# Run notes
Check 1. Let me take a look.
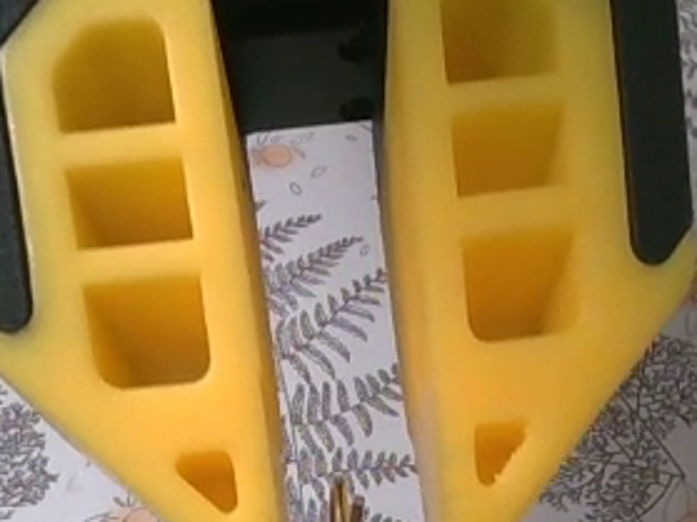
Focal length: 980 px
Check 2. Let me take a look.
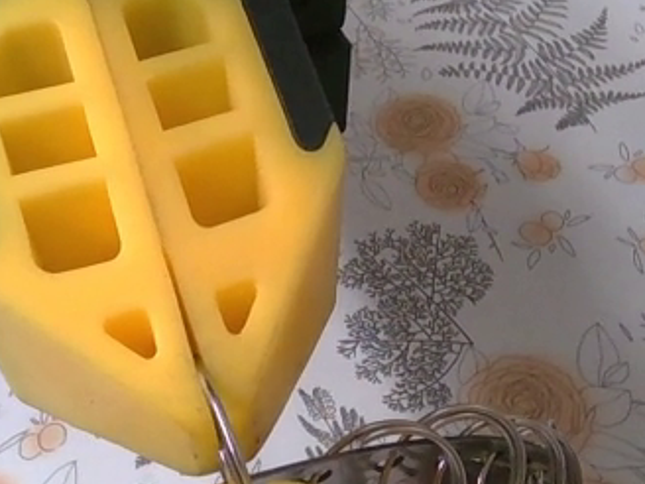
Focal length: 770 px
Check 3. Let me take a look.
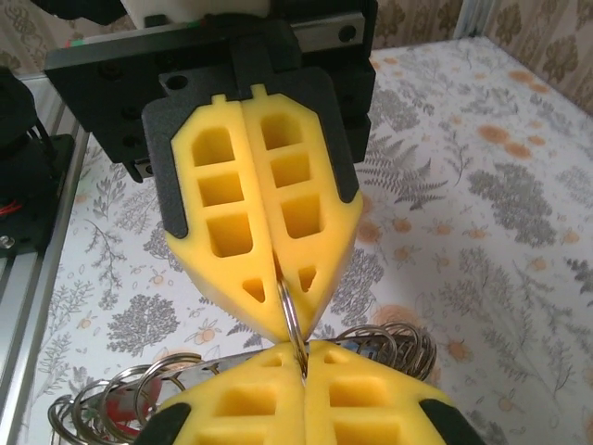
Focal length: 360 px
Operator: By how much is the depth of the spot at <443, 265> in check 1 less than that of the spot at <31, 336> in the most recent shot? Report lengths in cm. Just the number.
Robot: 22.6
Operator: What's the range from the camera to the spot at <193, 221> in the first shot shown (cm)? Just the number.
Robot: 9.2
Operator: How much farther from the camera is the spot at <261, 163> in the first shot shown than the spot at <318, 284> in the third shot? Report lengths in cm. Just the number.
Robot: 27.6
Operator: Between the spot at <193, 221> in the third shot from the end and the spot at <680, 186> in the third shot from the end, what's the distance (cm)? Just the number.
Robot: 4.6
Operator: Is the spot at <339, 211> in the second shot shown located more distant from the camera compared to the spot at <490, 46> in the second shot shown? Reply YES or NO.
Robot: NO.
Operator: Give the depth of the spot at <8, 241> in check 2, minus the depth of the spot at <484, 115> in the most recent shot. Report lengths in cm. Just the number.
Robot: -43.7
